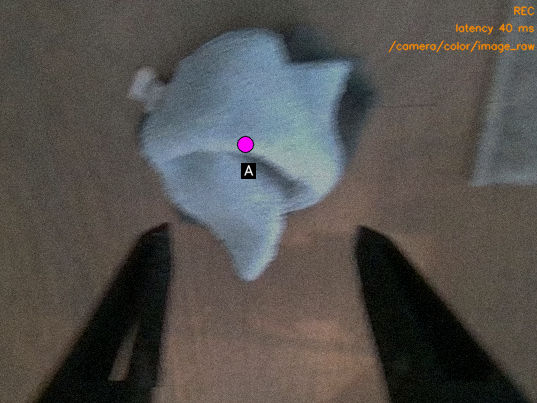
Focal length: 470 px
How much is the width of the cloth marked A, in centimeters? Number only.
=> 10.5
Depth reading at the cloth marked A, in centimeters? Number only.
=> 22.5
